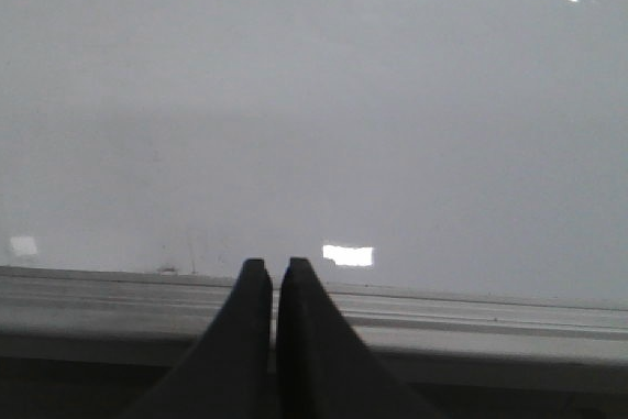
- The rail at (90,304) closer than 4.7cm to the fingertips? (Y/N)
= N.
